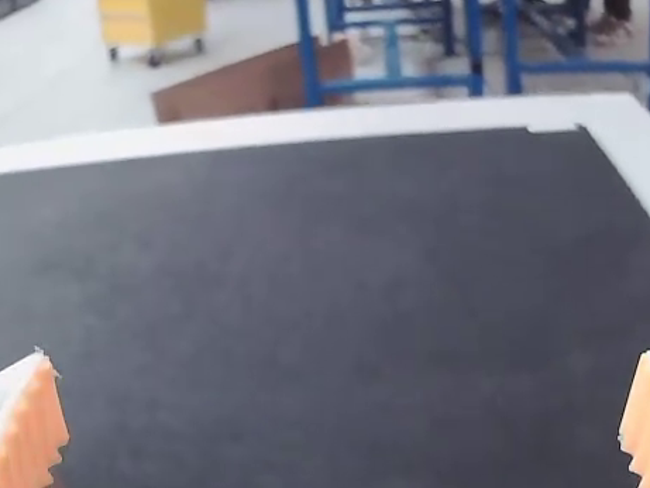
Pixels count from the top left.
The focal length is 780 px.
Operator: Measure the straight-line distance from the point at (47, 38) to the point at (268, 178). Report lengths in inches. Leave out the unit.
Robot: 222.7
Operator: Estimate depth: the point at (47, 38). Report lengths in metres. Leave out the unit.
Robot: 5.812
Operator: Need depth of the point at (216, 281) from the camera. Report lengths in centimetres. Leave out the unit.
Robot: 66.8
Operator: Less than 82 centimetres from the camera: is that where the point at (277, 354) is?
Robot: Yes.
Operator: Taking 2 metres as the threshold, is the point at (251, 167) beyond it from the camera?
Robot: No.
